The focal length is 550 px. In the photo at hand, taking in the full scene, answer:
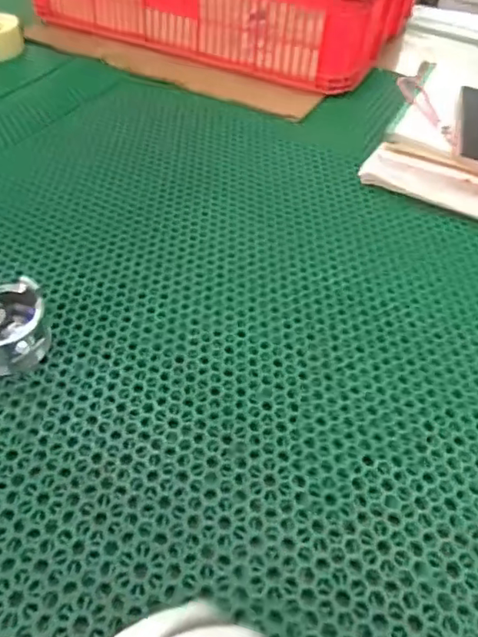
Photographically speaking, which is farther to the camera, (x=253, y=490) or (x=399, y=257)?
(x=399, y=257)

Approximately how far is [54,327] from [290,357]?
20.4cm

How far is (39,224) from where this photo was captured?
57.7 cm

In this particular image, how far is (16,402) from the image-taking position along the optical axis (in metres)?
0.431

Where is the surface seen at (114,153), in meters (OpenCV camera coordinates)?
(-0.157, -0.208, 0.672)

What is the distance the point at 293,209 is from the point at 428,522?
0.347 m

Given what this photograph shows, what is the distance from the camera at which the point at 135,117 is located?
0.735 metres

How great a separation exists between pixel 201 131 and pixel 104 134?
0.425 ft

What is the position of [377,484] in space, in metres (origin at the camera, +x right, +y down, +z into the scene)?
(0.096, 0.114, 0.408)

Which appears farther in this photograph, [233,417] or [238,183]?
[238,183]

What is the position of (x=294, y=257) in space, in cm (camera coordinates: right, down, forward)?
(5.6, -6.2, 55.9)

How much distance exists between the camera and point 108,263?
0.543 m

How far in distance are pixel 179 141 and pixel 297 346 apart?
35.9 centimetres

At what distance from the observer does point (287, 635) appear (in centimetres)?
34.5

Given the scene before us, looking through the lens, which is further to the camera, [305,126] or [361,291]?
[305,126]

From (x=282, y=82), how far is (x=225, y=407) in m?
0.556

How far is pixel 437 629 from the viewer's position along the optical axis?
1.156 feet

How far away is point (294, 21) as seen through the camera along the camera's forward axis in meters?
0.727

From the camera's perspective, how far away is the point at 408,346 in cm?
49.2

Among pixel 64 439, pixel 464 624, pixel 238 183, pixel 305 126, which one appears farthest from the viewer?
pixel 305 126

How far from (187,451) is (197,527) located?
5.3 cm

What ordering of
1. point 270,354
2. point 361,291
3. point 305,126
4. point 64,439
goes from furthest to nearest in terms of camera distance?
point 305,126 > point 361,291 > point 270,354 > point 64,439

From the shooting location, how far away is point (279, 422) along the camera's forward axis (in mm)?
437
